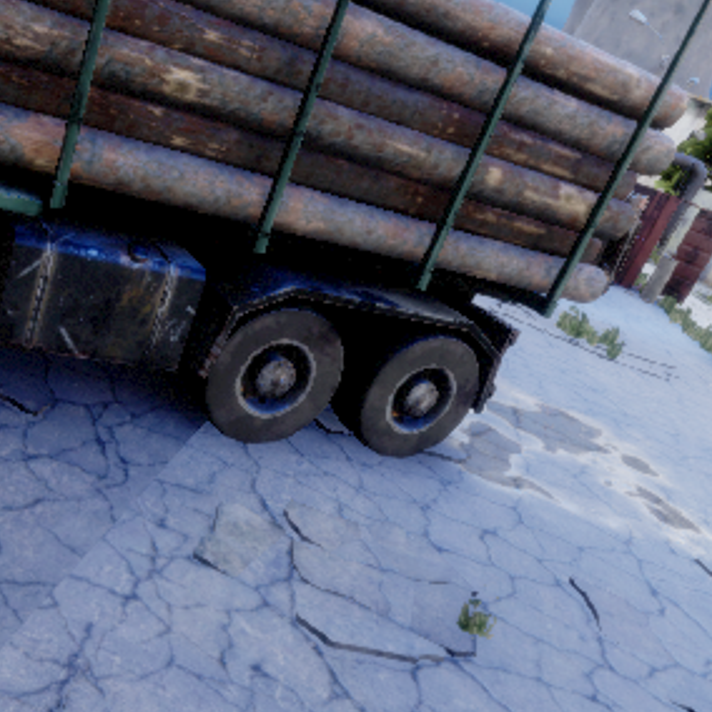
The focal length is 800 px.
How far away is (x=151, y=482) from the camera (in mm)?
5534

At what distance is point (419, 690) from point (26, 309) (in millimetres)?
3392

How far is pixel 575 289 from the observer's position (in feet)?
24.9

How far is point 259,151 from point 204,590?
2.97m

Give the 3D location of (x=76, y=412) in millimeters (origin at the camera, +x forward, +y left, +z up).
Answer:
(6052, 2209, -445)

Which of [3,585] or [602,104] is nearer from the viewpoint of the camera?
[3,585]

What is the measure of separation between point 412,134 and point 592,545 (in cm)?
403

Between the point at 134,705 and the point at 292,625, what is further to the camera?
the point at 292,625

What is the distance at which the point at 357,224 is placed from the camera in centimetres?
612

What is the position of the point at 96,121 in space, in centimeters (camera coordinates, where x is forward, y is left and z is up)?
(495, 163, 146)

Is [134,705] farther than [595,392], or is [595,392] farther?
[595,392]

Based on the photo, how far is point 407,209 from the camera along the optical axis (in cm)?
656

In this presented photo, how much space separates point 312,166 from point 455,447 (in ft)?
11.6

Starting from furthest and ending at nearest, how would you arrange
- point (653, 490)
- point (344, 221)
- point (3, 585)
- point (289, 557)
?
point (653, 490), point (344, 221), point (289, 557), point (3, 585)

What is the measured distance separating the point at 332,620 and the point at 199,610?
0.87 metres

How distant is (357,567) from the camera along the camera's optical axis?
18.4 ft

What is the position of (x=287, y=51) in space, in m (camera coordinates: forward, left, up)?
(5.44, 0.49, 1.95)

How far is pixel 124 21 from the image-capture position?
477 cm

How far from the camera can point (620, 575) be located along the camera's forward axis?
7.31 meters

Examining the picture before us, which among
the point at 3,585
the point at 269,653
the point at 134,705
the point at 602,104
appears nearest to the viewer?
the point at 134,705

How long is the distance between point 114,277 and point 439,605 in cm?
312

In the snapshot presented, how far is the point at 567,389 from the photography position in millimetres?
13023

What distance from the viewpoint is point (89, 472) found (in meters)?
5.31
